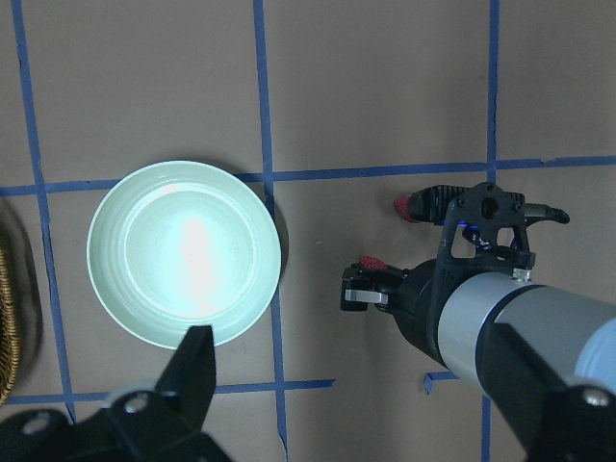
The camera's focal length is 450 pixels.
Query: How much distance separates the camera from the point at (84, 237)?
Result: 47.5 cm
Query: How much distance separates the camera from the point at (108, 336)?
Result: 49.4 cm
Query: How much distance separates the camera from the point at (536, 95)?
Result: 46.8 cm
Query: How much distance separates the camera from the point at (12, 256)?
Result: 47.6 cm
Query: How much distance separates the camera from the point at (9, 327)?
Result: 45.9 cm
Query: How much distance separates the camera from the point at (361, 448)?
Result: 52.8 cm
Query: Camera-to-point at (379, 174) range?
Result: 47.5 cm
